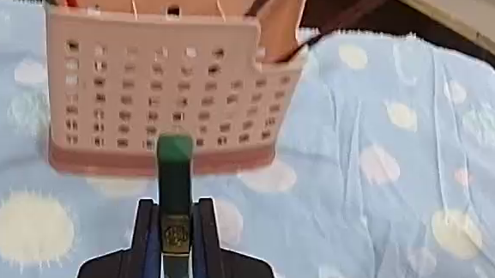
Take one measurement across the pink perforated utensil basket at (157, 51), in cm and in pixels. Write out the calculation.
True size: about 17.8 cm
Edges: (48, 71), (302, 71)
Apparent size = 302 - 48 = 254 px
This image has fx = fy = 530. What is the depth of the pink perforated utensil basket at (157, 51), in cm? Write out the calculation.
Distance from the camera = focal length * true size / apparent size = 530 * 17.8 / 254 = 37.1 cm
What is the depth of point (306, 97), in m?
0.497
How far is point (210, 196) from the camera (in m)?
0.397
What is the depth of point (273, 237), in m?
0.373
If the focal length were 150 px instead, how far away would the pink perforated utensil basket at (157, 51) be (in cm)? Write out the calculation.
Distance from the camera = focal length * true size / apparent size = 150 * 17.8 / 254 = 10.5 cm
